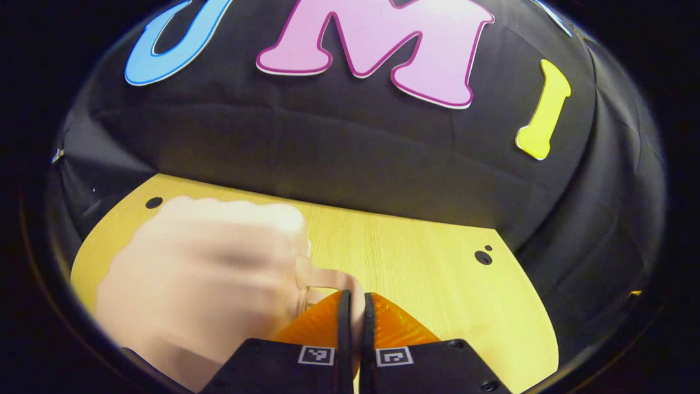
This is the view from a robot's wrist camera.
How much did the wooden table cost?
I can't tell what the table cost from a photo.
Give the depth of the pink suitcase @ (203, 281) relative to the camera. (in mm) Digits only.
131
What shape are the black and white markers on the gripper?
Square
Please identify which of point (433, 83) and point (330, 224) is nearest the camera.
point (433, 83)
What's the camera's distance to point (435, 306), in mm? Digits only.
313
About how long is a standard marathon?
About 42 kilometers
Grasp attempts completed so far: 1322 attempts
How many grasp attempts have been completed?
1322 grasp attempts have been completed.
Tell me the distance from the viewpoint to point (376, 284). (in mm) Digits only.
348
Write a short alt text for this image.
A gripper holds the handle of a pale pink object on a wooden table, with colorful letters on a black cloth behind it.
